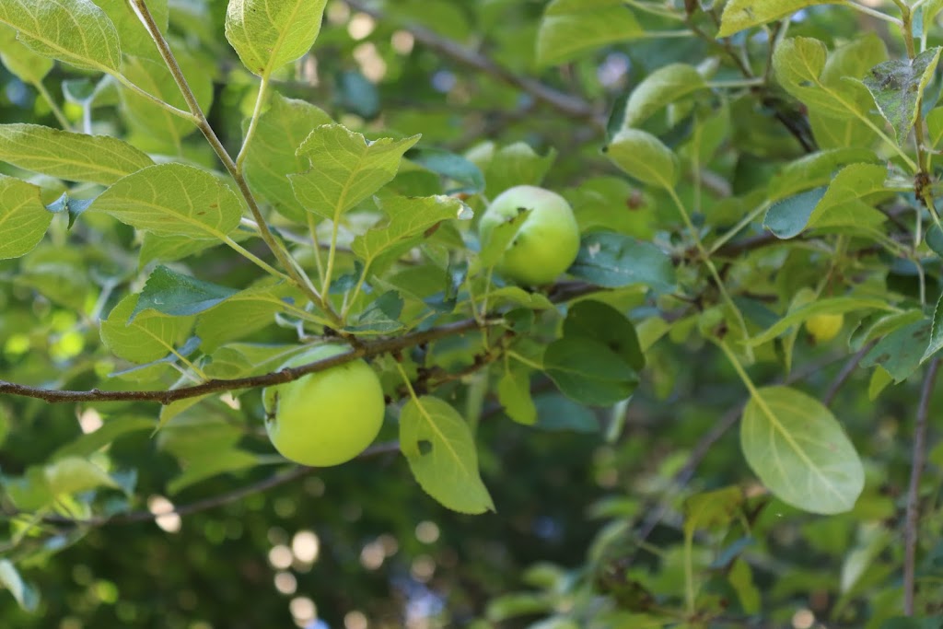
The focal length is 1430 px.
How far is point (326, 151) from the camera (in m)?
0.554
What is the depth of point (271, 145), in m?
0.620
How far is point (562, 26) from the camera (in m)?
0.825
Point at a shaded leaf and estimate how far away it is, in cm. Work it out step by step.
Location: (800, 450)
Edge pixels: (750, 397), (851, 507)
Size in pixels = √((851 - 750)² + (507 - 397)²) = 149 px
Real size ≈ 7.2 cm
Distance = focal length × real size / size in pixels = 1430 × 7.2 / 149 = 69.1 cm
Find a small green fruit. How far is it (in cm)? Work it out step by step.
Location: (324, 411)
Edge pixels: (272, 441), (378, 379)
Size in pixels = √((378 - 272)² + (441 - 379)²) = 123 px
Real size ≈ 5.2 cm
Distance = focal length × real size / size in pixels = 1430 × 5.2 / 123 = 60.5 cm
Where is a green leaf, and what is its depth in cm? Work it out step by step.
Location: (172, 203)
Edge pixels: (95, 199), (240, 210)
Size in pixels = √((240 - 95)² + (210 - 199)²) = 145 px
Real size ≈ 5.7 cm
Distance = focal length × real size / size in pixels = 1430 × 5.7 / 145 = 56.2 cm
